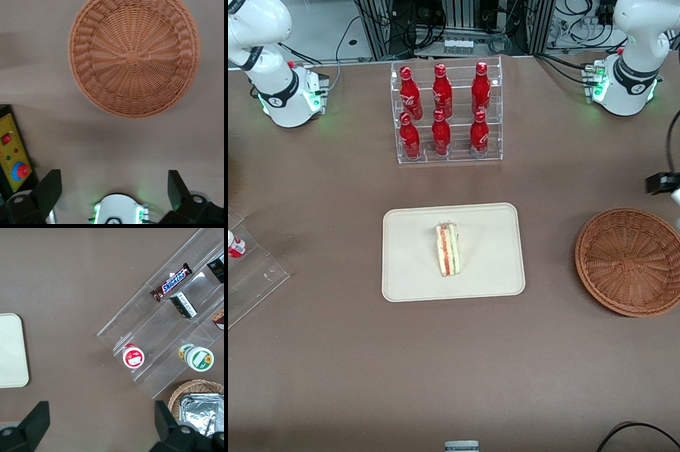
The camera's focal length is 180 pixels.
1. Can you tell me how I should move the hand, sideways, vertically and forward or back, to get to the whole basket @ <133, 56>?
Estimate: 0.9 in to the right, 5.7 in up and 11.9 in forward.
